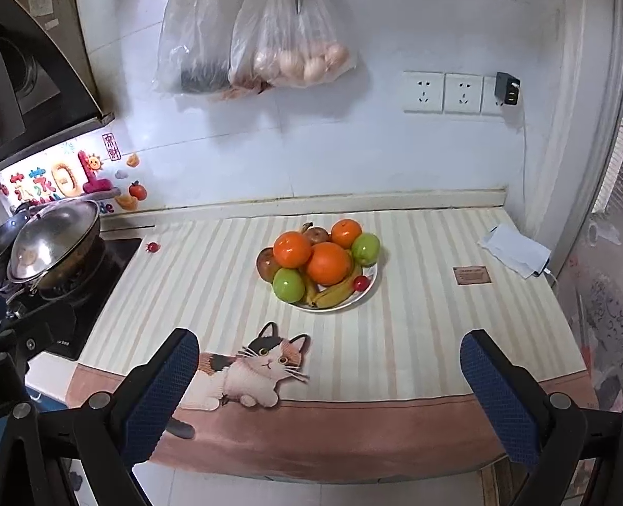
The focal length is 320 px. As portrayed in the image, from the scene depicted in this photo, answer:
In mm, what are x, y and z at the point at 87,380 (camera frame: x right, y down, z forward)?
(-454, 260, 496)

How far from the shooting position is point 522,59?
48.4 centimetres

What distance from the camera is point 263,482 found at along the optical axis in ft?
3.15

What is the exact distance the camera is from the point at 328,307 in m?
0.56

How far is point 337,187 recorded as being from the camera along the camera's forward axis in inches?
30.30

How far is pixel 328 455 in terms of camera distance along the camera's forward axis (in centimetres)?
39.5

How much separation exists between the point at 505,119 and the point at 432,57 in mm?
232

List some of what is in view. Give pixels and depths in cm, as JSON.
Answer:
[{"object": "small brown card", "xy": [471, 274], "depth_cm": 59.3}, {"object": "white plate", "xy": [358, 296], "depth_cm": 56.4}, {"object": "small red fruit", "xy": [153, 247], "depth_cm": 77.4}]

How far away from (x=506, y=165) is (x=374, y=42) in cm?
44.2

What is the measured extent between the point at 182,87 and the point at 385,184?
50.7cm

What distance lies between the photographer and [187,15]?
1.333 feet

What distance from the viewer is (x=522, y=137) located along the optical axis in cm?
61.4

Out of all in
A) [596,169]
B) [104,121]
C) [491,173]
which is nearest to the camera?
[596,169]

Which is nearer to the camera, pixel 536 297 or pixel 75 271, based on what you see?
pixel 536 297

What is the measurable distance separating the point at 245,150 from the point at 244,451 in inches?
24.33

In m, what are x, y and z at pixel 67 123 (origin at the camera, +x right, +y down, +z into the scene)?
(-0.598, -0.303, 0.563)

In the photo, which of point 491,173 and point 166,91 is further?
point 491,173

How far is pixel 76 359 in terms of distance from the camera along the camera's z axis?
533 mm
